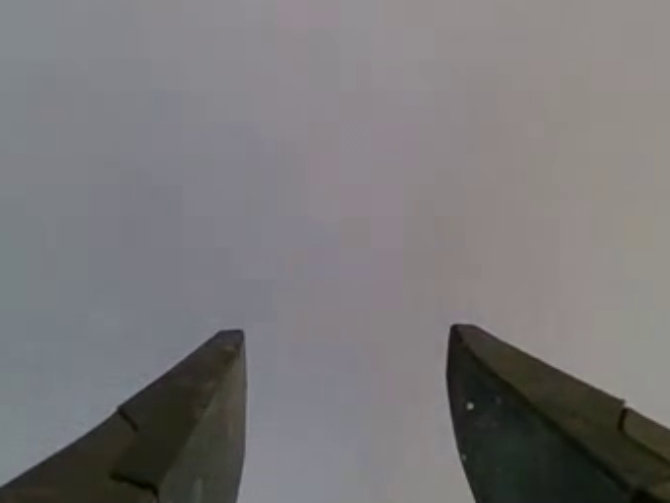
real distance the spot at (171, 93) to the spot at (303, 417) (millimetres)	82
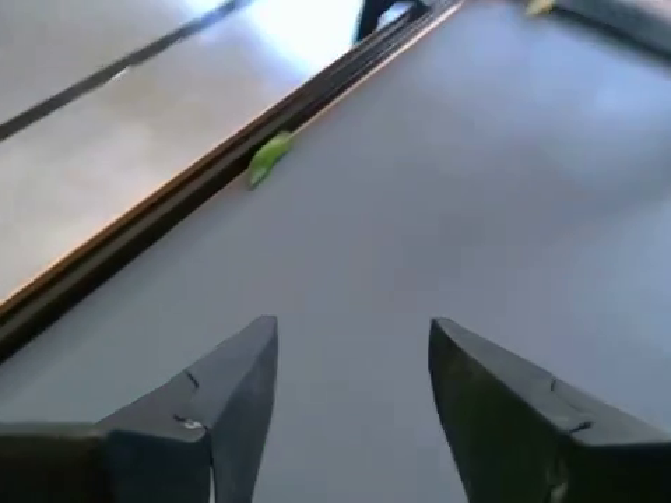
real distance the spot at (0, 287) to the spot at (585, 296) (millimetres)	1360
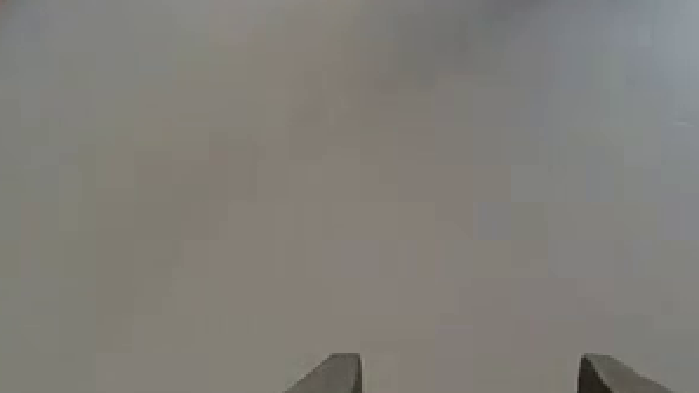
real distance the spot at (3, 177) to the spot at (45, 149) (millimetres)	23
